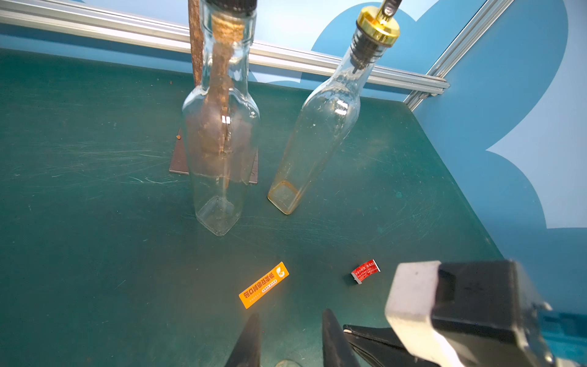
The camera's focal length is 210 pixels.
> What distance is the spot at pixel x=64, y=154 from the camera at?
Estimated at 0.29m.
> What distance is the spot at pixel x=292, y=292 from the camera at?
Estimated at 0.30m.
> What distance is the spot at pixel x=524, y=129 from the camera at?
Estimated at 0.46m.
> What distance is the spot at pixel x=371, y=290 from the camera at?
Estimated at 0.34m.
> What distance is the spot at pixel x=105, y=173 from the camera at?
Estimated at 0.29m.
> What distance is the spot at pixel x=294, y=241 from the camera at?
Estimated at 0.34m.
